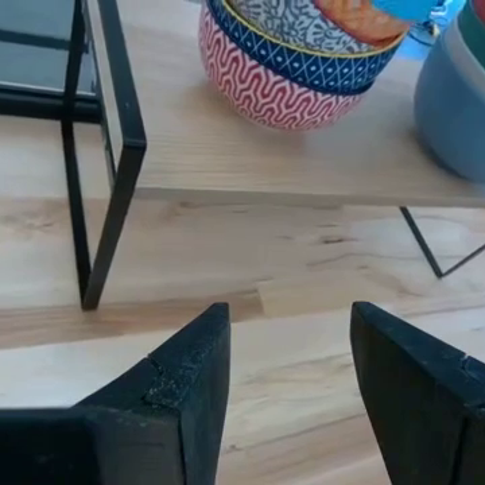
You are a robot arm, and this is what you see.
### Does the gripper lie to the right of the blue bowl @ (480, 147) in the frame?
no

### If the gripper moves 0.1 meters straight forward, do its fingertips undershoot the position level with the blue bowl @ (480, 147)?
yes

